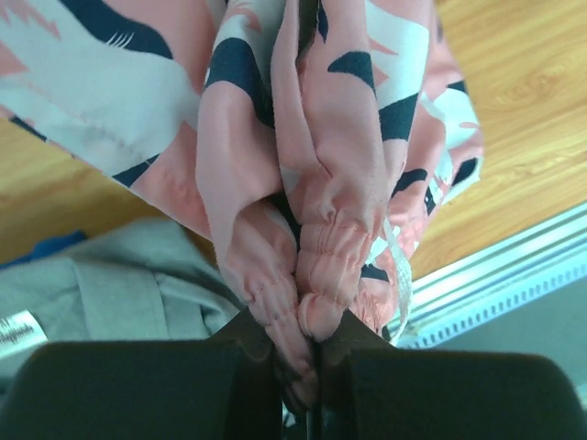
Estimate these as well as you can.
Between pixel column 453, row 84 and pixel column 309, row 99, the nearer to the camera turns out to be pixel column 309, row 99.
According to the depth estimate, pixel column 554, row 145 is 34.5 cm from the camera.
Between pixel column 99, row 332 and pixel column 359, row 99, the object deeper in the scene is pixel column 99, row 332.
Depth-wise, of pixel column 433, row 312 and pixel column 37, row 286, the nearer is pixel column 37, row 286.
